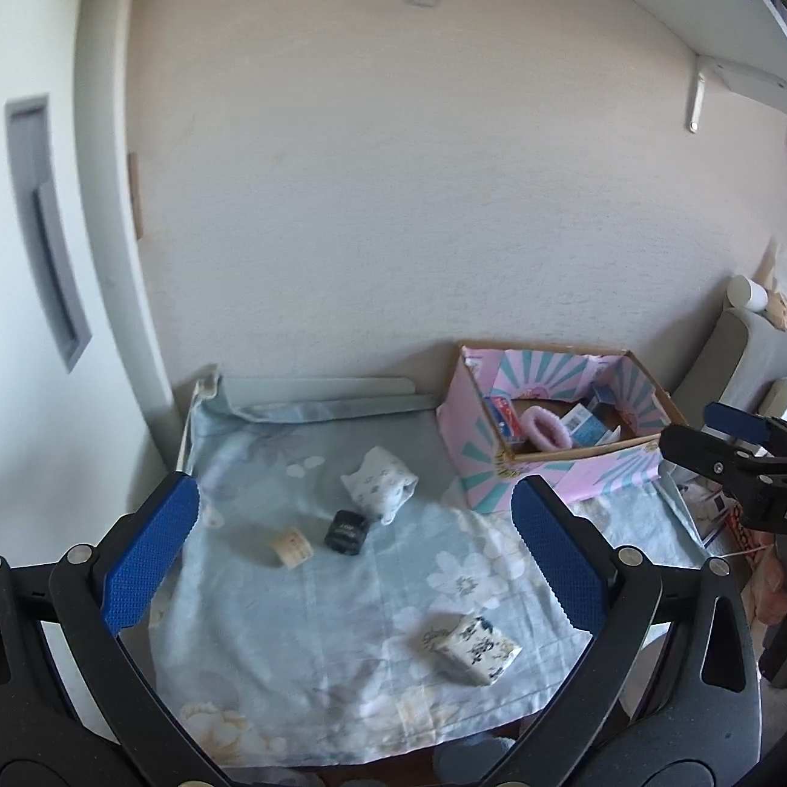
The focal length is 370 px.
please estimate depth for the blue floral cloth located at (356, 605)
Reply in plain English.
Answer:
About 31.3 centimeters.
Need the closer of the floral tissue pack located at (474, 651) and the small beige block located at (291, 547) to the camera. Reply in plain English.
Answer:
The closer one is the floral tissue pack.
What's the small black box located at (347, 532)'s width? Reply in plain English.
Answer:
Something like 3.8 centimeters.
